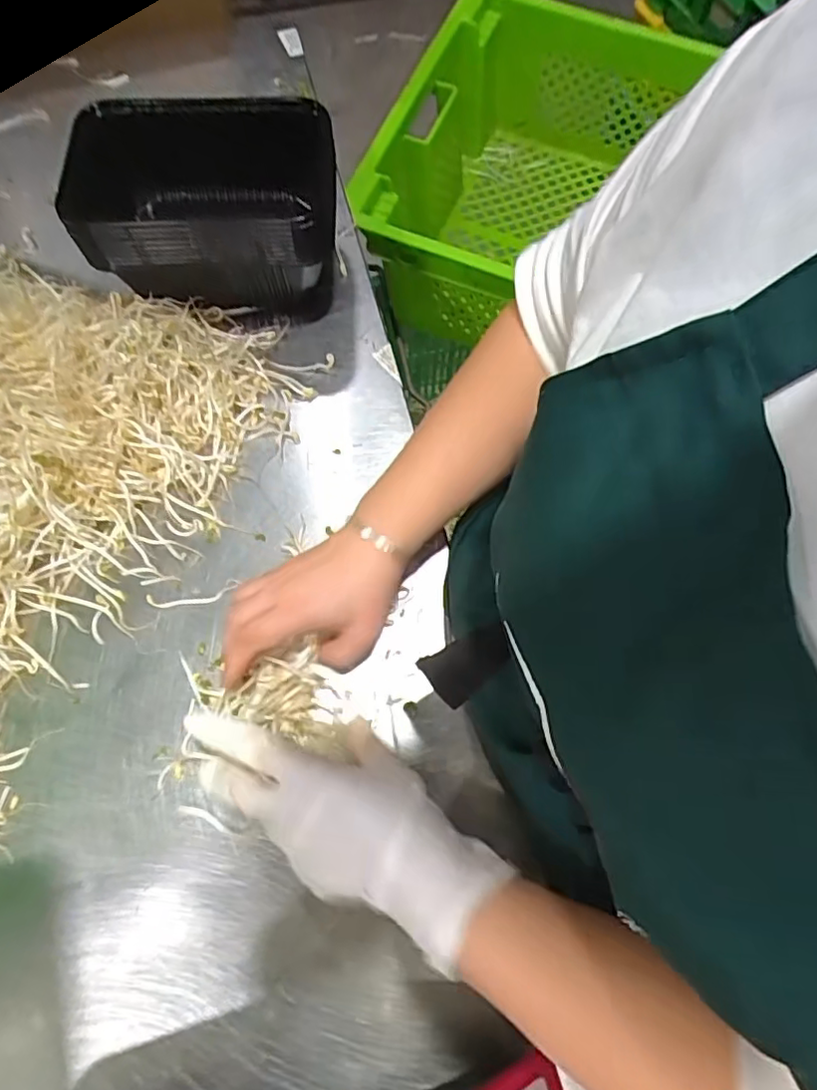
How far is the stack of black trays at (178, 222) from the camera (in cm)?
46.7
